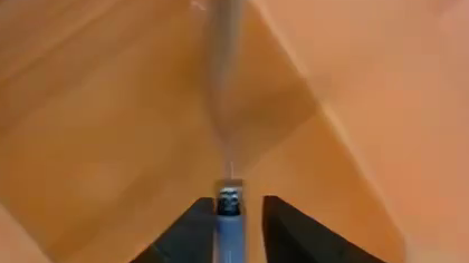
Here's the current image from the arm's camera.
Operator: Specify the displacement of the fingertips to the spoon located at 219,93, resolved along the gripper's left-right, up-down and forward-back axes. Give it in inches.
Robot: left 0.3 in / up 1.3 in / forward 1.0 in
